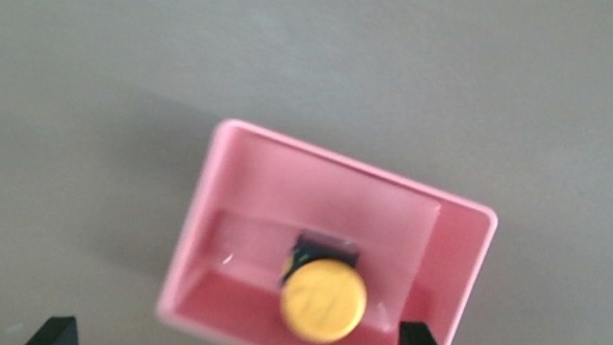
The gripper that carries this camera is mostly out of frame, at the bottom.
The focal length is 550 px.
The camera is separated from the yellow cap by 259 millimetres.
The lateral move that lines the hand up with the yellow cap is 33 millimetres right.
